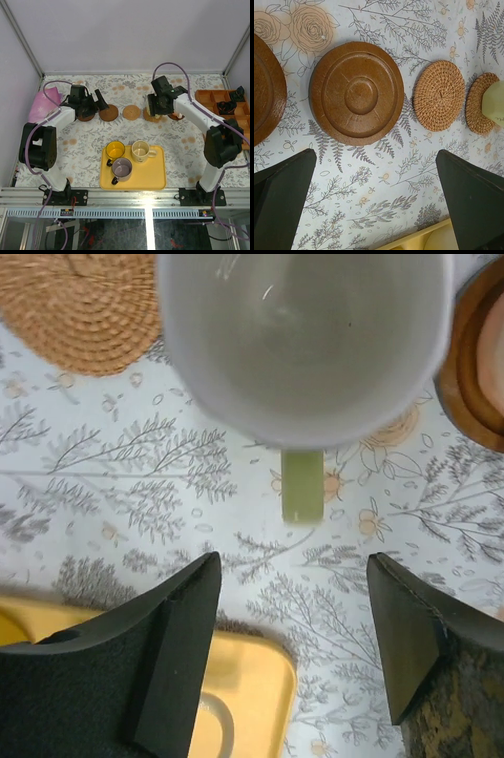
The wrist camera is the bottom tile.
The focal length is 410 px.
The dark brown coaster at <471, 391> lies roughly 0.149m from the fingertips.
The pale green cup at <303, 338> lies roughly 0.126m from the fingertips.
